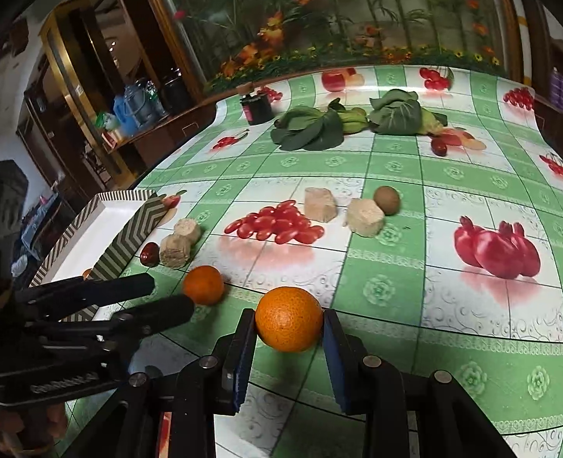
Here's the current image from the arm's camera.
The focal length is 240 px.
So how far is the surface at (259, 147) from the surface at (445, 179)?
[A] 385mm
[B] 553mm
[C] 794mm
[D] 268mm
[D] 268mm
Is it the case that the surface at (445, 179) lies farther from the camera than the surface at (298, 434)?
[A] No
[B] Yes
[B] Yes
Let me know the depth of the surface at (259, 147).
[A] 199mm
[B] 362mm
[B] 362mm
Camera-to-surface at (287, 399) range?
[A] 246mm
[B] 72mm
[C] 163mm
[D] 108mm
[D] 108mm
